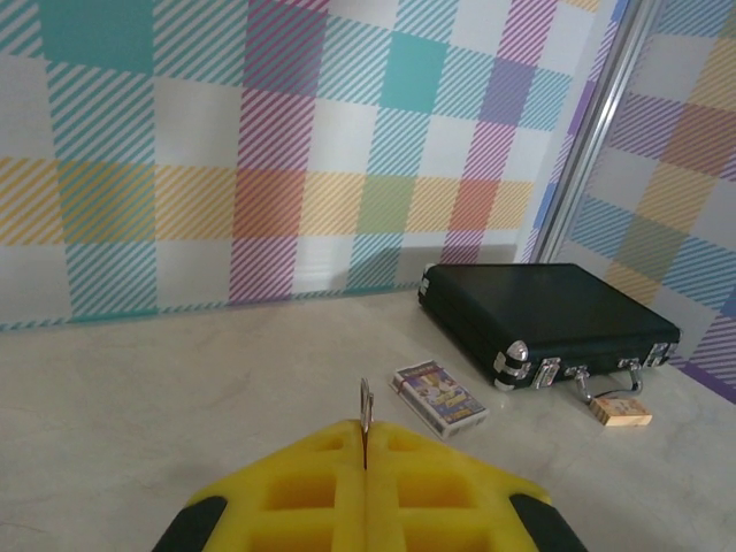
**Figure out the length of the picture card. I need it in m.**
roughly 0.088 m

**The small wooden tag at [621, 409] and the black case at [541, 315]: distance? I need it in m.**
roughly 0.133 m

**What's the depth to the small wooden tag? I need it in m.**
roughly 0.497 m

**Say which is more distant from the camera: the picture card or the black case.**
the black case

